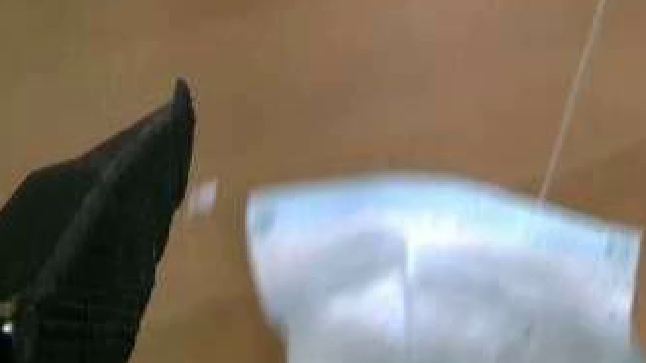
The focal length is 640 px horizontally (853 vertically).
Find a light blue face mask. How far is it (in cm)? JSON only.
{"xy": [432, 301], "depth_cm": 26.0}
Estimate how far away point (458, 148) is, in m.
0.333
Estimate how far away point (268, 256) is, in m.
0.261
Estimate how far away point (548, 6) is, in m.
0.388
